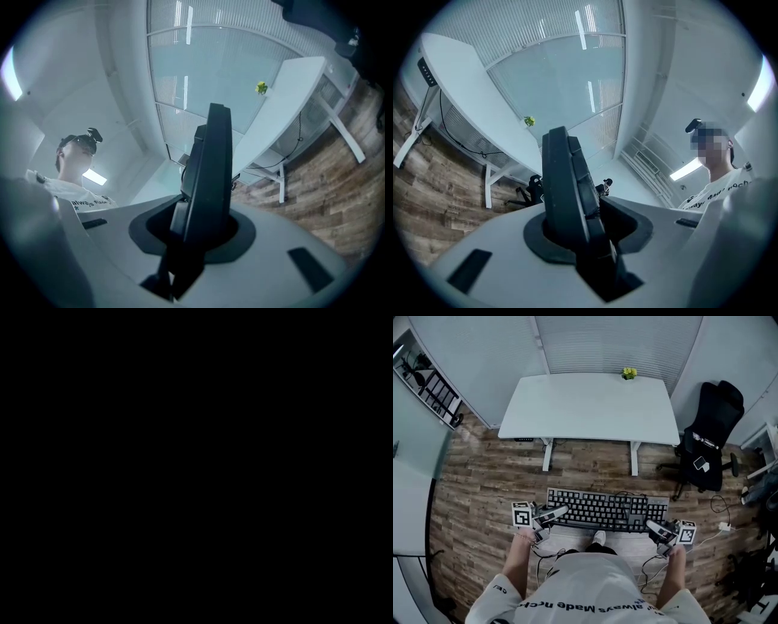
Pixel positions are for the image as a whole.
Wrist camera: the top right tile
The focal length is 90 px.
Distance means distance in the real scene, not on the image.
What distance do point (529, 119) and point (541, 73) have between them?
0.457 m

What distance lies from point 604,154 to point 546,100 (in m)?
2.117

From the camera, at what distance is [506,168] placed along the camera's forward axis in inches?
29.70

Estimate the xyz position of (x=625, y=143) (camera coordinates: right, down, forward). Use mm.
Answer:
(1310, -305, 2851)

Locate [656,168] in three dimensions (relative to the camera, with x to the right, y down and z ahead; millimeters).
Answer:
(2125, 469, 2328)

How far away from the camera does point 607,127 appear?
179.9 centimetres

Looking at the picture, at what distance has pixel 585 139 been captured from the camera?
1.680m

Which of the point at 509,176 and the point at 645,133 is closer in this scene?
the point at 509,176

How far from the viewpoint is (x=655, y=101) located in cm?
179.8

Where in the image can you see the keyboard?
(567, 192)

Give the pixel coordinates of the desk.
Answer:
(465, 90)

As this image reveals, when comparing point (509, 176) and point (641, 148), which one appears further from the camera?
point (641, 148)

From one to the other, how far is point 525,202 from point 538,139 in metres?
0.921

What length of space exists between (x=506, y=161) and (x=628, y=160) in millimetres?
3237

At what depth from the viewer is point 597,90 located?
3.534 ft

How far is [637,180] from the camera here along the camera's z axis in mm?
2930

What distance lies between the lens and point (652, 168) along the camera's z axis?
2.381 metres

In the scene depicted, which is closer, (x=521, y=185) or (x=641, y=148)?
(x=521, y=185)

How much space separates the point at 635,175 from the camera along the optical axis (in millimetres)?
3023
